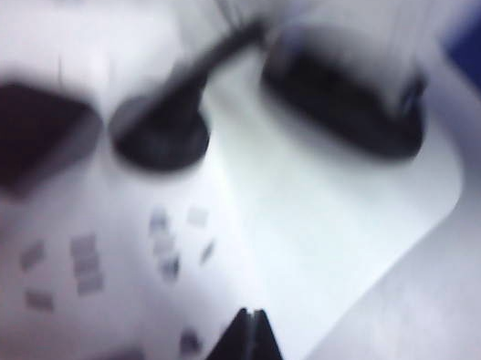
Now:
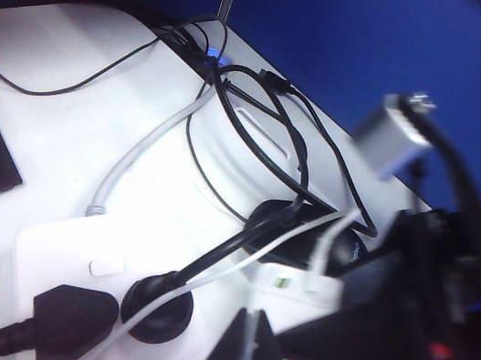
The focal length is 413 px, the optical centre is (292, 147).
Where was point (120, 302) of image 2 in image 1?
[103, 119]
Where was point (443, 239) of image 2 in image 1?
moved
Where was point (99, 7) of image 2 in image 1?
out of view
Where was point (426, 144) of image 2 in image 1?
moved
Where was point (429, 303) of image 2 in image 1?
moved
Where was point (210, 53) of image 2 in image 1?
out of view
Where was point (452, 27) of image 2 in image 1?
out of view
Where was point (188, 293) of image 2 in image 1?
[202, 116]
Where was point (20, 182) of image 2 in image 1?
out of view
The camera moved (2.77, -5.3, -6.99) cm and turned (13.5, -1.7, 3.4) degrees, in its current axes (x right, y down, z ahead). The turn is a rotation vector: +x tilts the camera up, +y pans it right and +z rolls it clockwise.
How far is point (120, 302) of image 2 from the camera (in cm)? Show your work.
Match in image 1: (103, 119)
Lens distortion: small
Corrected for the turn = (103, 119) rotated by (-13.5, 1.7, -3.4) degrees = (117, 228)
Disparity in y = 228 - 302 = -74 px
Pixels from centre = 228 - 147 = 81 px
Depth = (focal length * move down - pixels from centre * move ahead) / disparity = (413 * (-5.3) - 81 * (-6.99)) / (-74) = (-2188.9 - (-566.19)) / (-74) = -1622.71 / (-74) = 21.9 cm
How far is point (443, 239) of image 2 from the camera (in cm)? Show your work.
Match in image 1: it moved, so can't triangulate
Depth: about 20.3 cm
